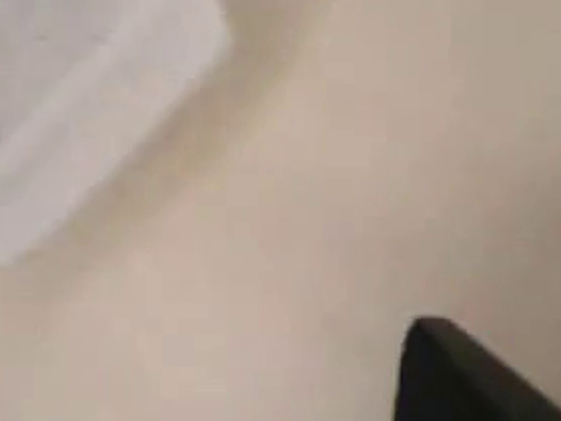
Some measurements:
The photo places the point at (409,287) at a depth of 331 millimetres.
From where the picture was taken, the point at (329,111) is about 342 millimetres away.
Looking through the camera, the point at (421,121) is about 338 millimetres away.
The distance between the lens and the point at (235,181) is 341 millimetres.
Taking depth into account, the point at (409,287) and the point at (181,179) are 85 millimetres apart.
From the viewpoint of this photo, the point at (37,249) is 345 millimetres away.
